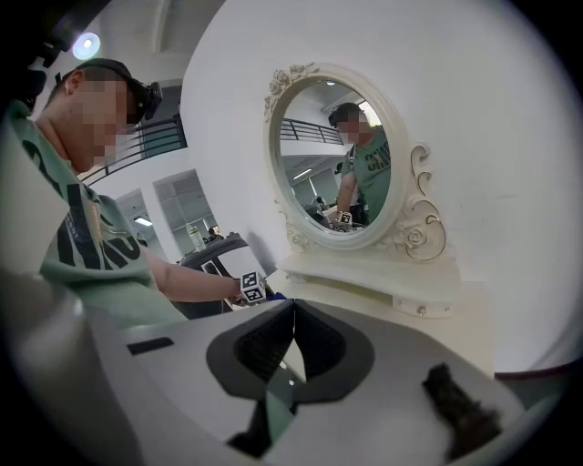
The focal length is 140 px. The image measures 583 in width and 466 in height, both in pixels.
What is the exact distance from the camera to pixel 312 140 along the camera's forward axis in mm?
459

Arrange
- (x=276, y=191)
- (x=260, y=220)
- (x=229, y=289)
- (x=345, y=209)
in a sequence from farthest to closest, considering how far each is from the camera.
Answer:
1. (x=260, y=220)
2. (x=276, y=191)
3. (x=345, y=209)
4. (x=229, y=289)

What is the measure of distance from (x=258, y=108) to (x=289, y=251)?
780 millimetres

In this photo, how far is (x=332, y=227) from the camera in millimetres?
563

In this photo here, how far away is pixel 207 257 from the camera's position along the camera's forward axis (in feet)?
2.495

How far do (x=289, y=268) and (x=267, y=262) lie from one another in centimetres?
59.0

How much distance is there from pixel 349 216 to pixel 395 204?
18.6 cm

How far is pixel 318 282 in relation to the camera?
1.976ft

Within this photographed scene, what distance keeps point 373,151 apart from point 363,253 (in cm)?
33.1

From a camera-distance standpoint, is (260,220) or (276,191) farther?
(260,220)

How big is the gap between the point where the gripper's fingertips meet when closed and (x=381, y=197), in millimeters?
396

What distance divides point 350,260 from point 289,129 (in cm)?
58.9

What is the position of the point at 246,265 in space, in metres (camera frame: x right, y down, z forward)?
(-0.347, 0.236, 0.936)

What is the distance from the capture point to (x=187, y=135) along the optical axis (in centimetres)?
176.4

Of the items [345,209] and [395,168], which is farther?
[345,209]

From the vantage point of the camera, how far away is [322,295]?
0.515 meters

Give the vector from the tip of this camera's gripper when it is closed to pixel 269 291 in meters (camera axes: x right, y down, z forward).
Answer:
(-0.103, 0.197, 0.440)

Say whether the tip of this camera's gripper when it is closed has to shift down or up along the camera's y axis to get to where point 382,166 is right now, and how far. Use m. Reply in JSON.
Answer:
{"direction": "up", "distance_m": 0.234}

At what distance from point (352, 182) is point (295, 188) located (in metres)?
0.282

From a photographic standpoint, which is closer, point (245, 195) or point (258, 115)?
point (258, 115)

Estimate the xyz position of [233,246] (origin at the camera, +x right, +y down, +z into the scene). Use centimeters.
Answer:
(-42.8, 9.8, 90.9)

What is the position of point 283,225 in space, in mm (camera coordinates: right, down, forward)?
(-63, -37, 749)

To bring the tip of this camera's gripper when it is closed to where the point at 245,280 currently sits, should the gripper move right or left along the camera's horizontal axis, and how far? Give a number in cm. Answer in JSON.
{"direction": "left", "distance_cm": 16.0}

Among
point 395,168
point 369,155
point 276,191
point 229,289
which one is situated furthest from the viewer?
point 276,191

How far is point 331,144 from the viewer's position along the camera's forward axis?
41.9 centimetres

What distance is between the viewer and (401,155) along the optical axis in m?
0.254

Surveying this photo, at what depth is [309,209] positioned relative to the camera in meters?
0.626
